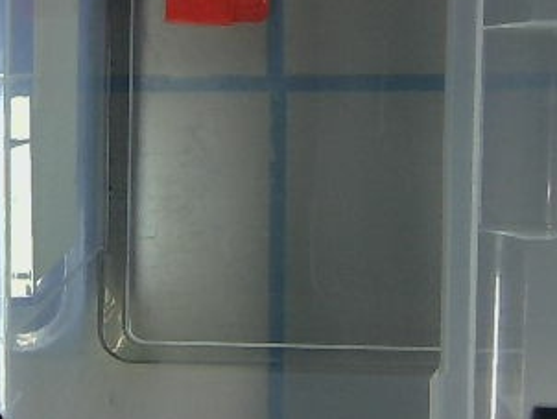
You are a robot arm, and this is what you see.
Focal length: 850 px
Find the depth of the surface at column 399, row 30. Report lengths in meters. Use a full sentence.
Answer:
From the lens, the surface at column 399, row 30 is about 0.499 m away.
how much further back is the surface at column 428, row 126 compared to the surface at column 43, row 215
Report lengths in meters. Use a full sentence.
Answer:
Subtracting the depth of the surface at column 43, row 215 from that of the surface at column 428, row 126 gives 0.136 m.
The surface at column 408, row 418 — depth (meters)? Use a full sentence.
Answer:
The distance from the camera to the surface at column 408, row 418 is 0.547 m.
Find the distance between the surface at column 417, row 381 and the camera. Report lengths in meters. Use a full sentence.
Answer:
The camera is separated from the surface at column 417, row 381 by 0.542 m.
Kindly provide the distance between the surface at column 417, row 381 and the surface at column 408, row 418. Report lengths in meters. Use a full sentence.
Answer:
The real-world distance between the surface at column 417, row 381 and the surface at column 408, row 418 is approximately 0.024 m.
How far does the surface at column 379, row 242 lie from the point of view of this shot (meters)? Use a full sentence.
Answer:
The surface at column 379, row 242 appears at a camera distance of 0.523 m.
